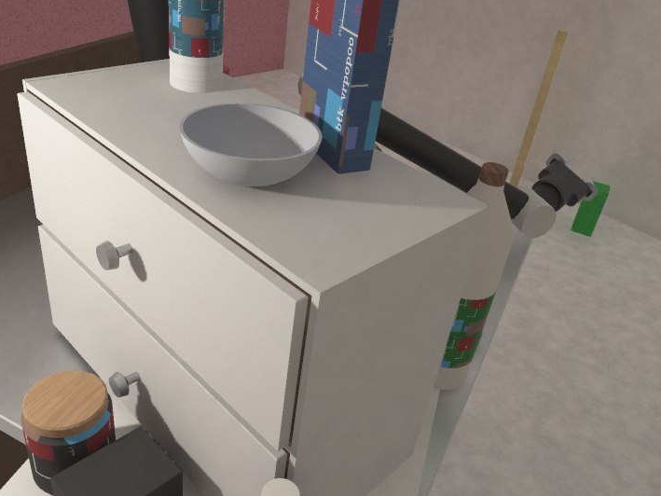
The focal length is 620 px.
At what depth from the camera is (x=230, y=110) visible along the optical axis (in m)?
0.575

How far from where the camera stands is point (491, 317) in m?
0.987

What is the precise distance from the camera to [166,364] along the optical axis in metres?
0.610

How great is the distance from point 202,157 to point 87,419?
0.291 m

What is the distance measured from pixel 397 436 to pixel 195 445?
21.4cm

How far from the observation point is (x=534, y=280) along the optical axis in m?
2.816

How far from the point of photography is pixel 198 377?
579 millimetres

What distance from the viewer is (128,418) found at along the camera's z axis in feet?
2.404

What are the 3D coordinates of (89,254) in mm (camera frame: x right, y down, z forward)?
(-259, 7, 663)

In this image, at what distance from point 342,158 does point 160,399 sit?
319 mm

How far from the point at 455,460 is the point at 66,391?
60.47 inches

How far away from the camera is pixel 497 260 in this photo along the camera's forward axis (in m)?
0.729

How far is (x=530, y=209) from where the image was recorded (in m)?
1.095

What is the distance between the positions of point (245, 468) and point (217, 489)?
0.268 feet

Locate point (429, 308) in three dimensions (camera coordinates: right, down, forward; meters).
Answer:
(0.090, 0.055, 0.566)

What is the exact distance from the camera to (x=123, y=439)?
2.018 feet

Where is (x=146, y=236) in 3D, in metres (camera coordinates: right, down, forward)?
(-0.164, -0.010, 0.550)

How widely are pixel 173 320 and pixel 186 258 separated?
83mm
